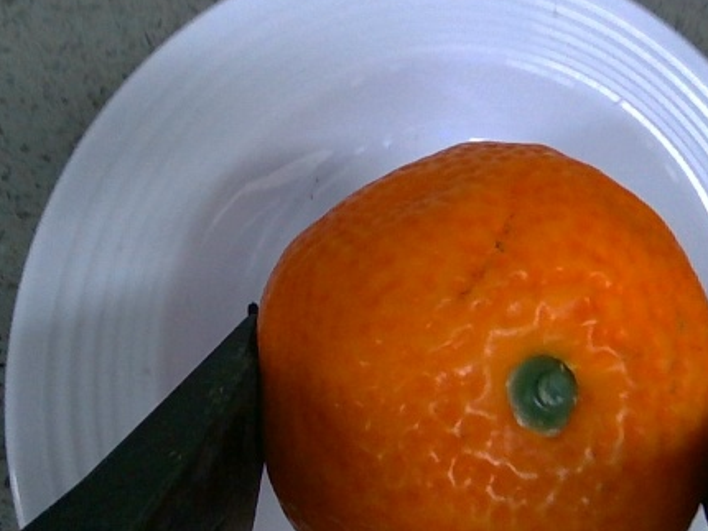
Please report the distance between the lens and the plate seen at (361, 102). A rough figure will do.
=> 7 in
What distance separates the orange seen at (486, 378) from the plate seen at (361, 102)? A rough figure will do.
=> 4 in
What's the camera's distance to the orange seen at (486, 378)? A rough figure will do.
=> 3 in
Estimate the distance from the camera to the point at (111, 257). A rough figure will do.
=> 6 in
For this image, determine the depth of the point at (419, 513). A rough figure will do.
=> 3 in
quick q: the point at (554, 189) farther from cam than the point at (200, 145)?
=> no
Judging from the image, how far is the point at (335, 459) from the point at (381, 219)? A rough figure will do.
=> 1 in
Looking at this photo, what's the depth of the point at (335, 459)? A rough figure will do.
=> 3 in
